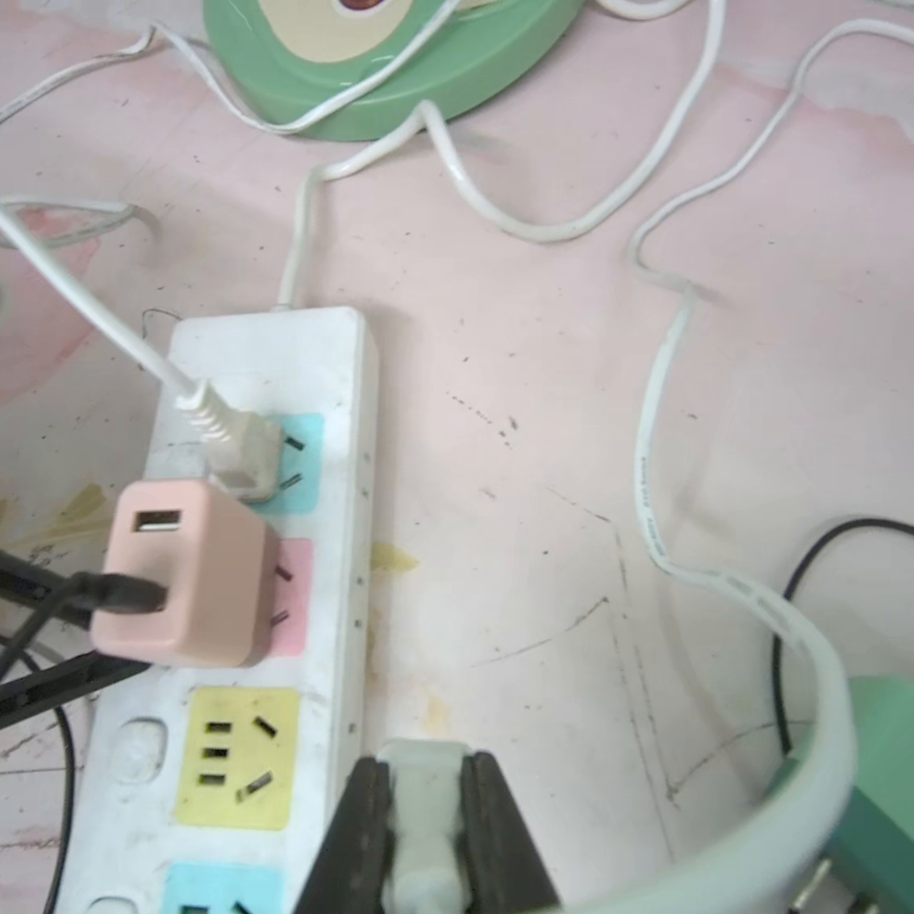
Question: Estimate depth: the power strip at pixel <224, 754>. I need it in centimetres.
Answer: 16.0cm.

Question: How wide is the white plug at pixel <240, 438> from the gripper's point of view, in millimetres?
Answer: 25mm.

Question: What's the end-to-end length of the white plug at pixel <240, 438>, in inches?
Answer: 1.6in.

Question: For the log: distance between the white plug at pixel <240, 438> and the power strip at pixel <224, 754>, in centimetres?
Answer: 8.8cm.

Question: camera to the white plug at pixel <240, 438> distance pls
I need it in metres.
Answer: 0.167m.

